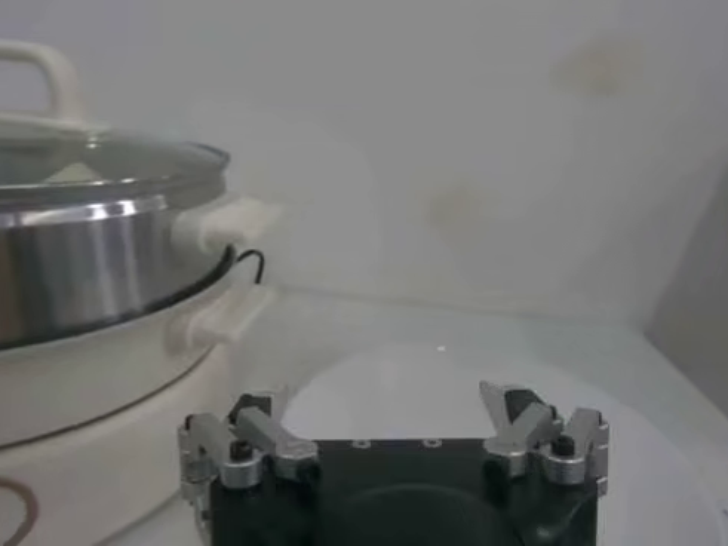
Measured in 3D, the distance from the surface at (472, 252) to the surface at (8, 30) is 0.67 meters.
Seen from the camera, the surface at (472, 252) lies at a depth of 0.67 meters.
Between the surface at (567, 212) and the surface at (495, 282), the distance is 0.13 meters.
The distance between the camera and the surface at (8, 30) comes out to 0.63 meters.
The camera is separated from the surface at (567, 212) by 0.65 meters.
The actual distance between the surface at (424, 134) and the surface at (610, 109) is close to 0.23 meters.
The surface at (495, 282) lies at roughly 0.68 meters from the camera.
